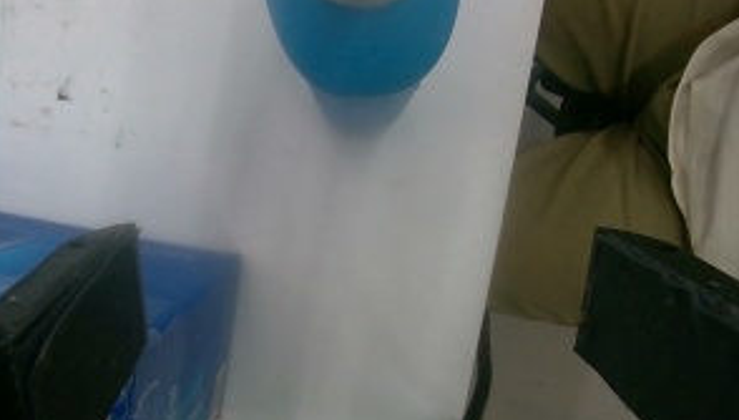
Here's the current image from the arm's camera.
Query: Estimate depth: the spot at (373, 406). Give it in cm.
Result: Around 32.2 cm
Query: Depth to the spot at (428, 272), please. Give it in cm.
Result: Around 31.6 cm
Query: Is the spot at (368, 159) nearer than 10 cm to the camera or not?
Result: No
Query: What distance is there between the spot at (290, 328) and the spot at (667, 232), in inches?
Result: Around 11.9 in
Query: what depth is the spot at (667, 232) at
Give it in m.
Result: Around 0.439 m
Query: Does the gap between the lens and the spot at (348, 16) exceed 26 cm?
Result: No
